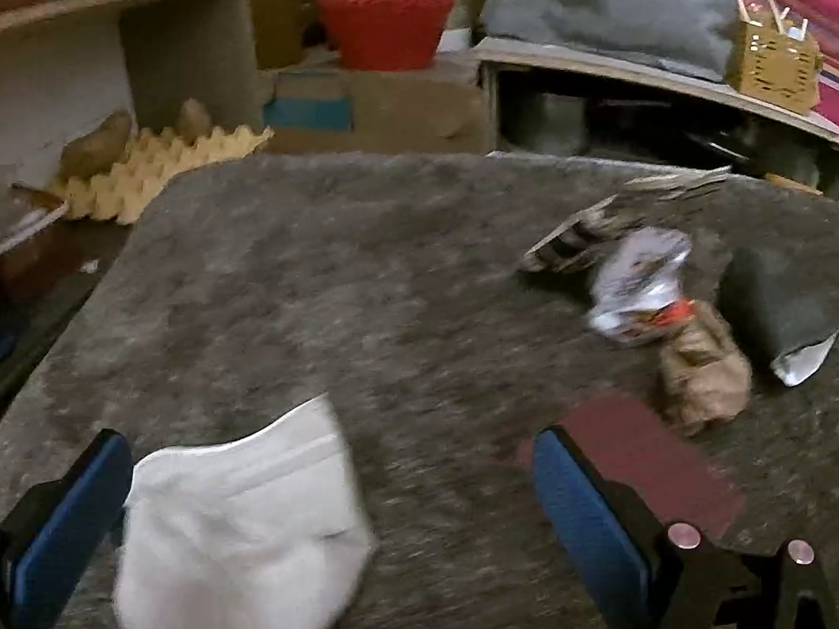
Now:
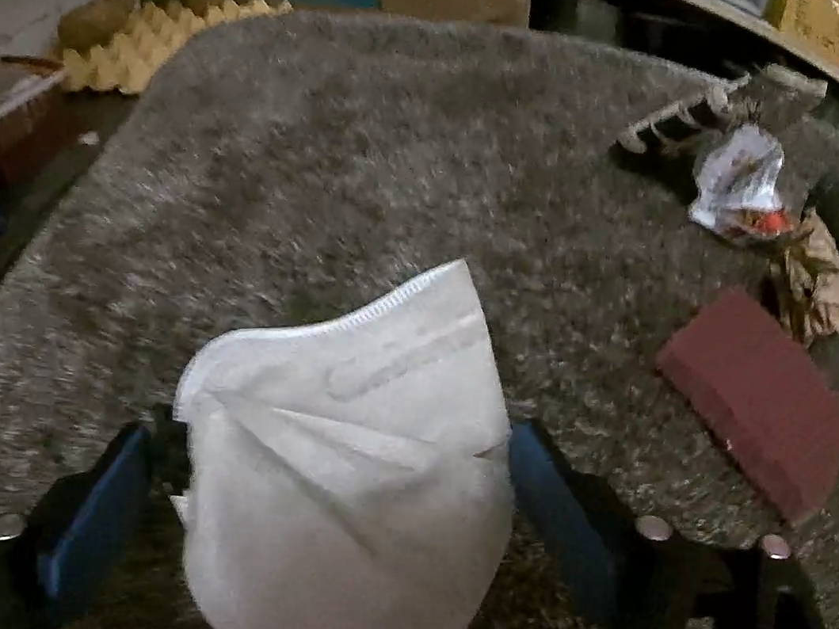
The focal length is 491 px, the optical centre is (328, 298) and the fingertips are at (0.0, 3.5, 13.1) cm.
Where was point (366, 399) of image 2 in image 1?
[245, 496]
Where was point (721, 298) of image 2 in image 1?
[593, 402]
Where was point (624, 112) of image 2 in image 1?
[542, 228]
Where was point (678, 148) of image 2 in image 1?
[570, 264]
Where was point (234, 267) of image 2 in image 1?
[181, 397]
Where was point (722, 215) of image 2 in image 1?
[621, 318]
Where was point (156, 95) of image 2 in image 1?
[135, 242]
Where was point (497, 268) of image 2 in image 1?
[384, 394]
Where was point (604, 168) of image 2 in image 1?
[510, 289]
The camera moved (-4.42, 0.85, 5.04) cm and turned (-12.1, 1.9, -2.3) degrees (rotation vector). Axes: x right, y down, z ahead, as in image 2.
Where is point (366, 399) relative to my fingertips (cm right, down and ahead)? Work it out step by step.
Match in image 1: (245, 496)
Lens distortion: small
Without the rotation = (245, 496) rotated by (12.1, -1.9, 2.3) degrees = (228, 381)
Shift in x = 228 − 366 = -138 px
Pixels from centre = 228 − 328 = -100 px
Depth = (focal length × move right − pixels from centre × move ahead) / shift = (491 × (-4.42) − (-100) × 5.04) / (-138) = (-2170.22 − (-504)) / (-138) = -1666.22 / (-138) = 12.1 cm
Right of the camera = (x − centre x) × depth / focal length = (366 − 328) × 12.1 / 491 = 0.9 cm
Down from the camera = (y − centre y) × depth / focal length = (399 − 298) × 12.1 / 491 = 2.5 cm
From the fingertips = (right, down, depth) − fingertips = (0.9, 2.5, 12.1) − (0.0, 3.5, 13.1) = (0.9, -1.0, -1.0) cm
Would closing now pinch that exact spot? maybe
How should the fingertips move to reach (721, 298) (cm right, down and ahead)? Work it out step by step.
Match in image 1: (593, 402)
Lens distortion: too large to triangulate
Depth ≈ 14.1 cm
Right of the camera ≈ 14.8 cm
Down from the camera ≈ 0.0 cm
From the fingertips = (right, down, depth) − fingertips = (14.8, 0.0, 14.1) − (0.0, 3.5, 13.1) = (14.8, -3.5, 1.0) cm
Would closing now pinch that exact spot? no
